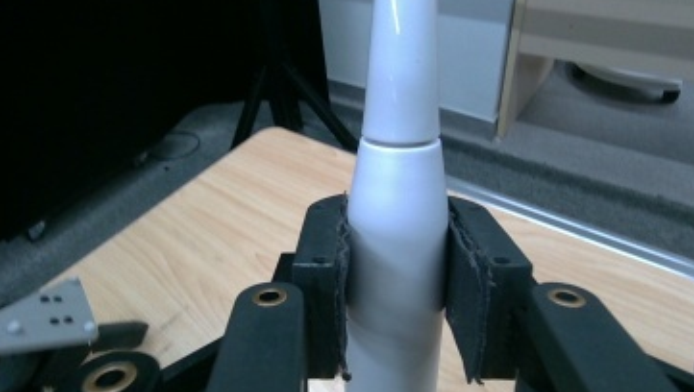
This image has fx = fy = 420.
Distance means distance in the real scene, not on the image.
Pixel column 181, row 185 lies at a distance from pixel column 381, row 123 of about 1.50 m.
The distance between the lens and pixel column 543, row 62 is 1.54 m.
The z-distance from the camera to pixel column 633, row 179 is 1.21 m.
For pixel column 481, row 145 versus pixel column 566, row 325, closer to the camera is pixel column 566, row 325.
